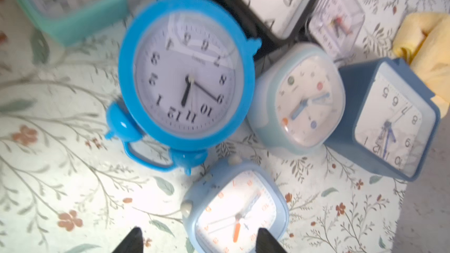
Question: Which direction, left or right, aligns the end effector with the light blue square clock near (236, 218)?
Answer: Right

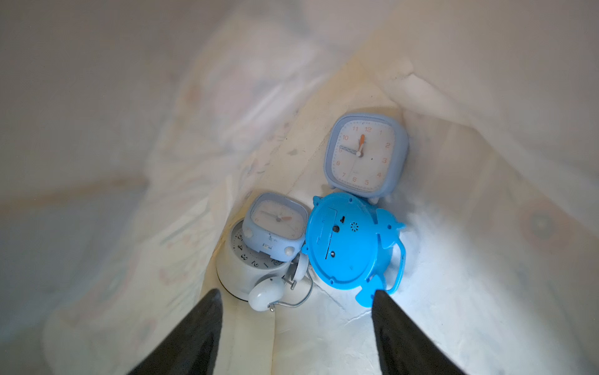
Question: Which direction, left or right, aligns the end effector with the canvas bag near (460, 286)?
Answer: Right

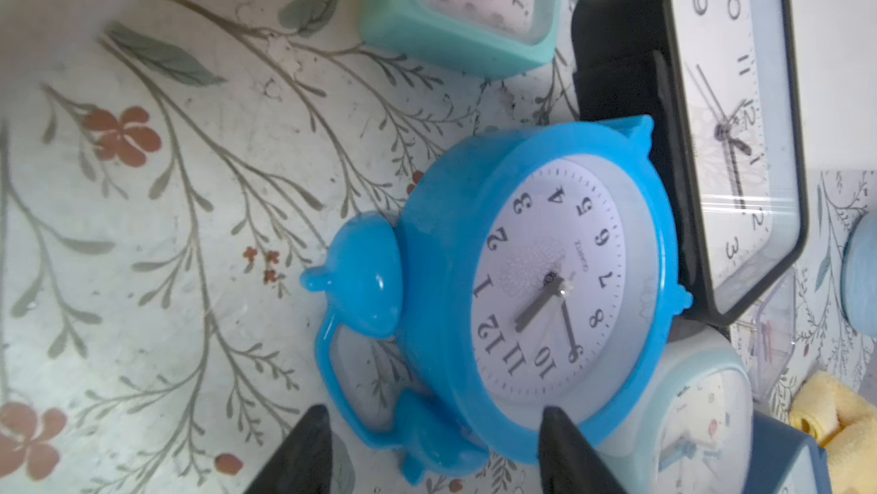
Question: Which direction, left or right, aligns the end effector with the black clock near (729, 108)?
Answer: Right

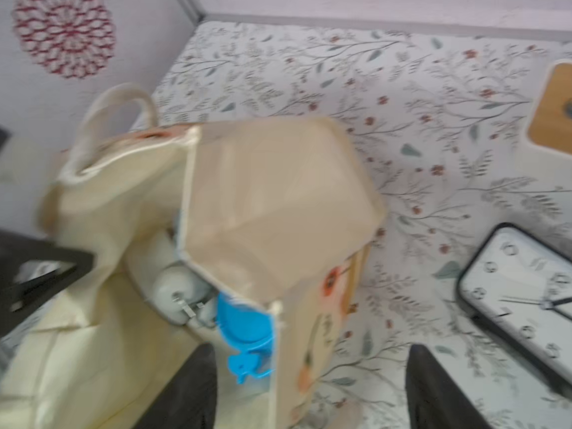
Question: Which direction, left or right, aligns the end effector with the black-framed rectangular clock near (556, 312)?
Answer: Right

